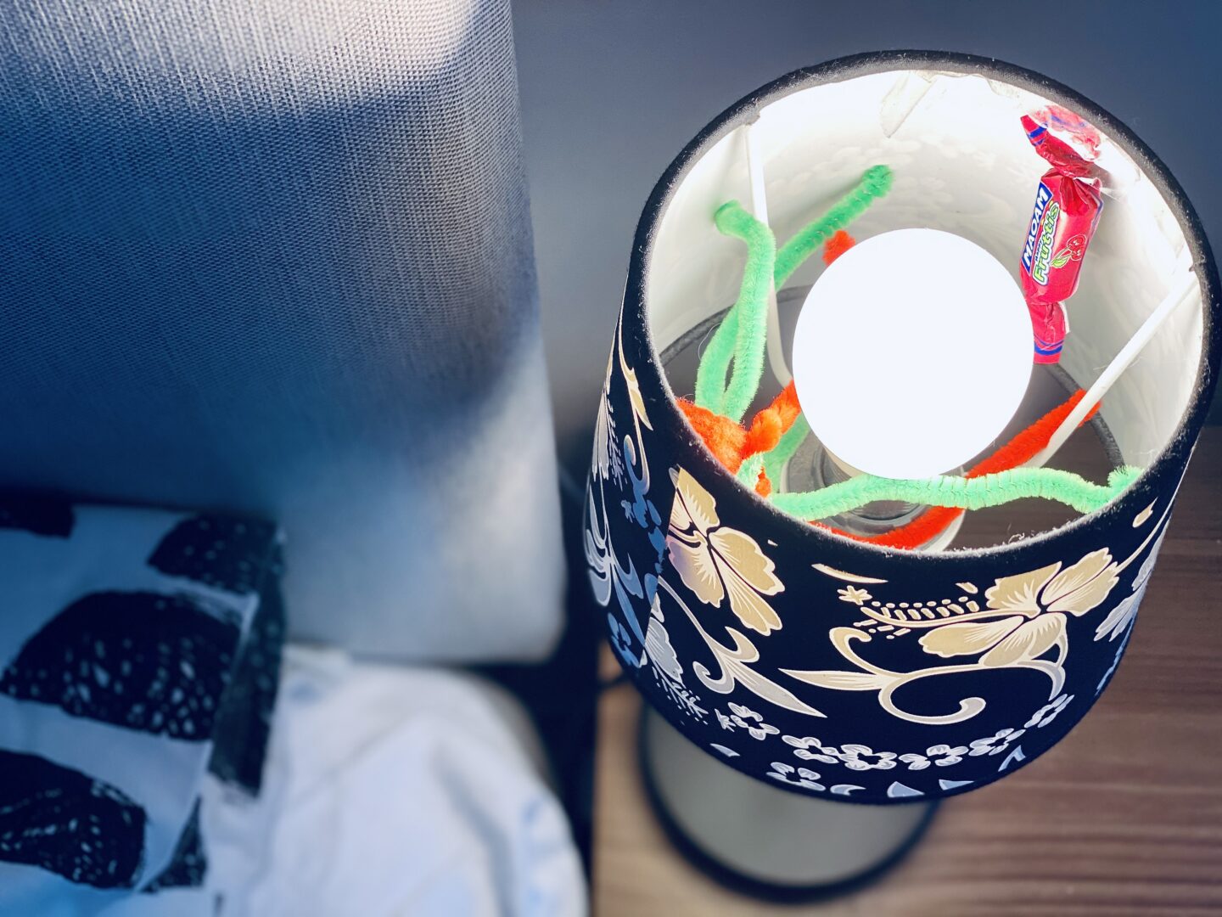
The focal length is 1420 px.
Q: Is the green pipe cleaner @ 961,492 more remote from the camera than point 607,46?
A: No
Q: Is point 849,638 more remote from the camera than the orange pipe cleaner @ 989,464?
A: No
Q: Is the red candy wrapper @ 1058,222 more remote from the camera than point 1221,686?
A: No
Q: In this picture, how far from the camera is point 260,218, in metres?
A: Around 0.368 metres
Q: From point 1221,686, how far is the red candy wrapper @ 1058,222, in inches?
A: Around 8.5 inches
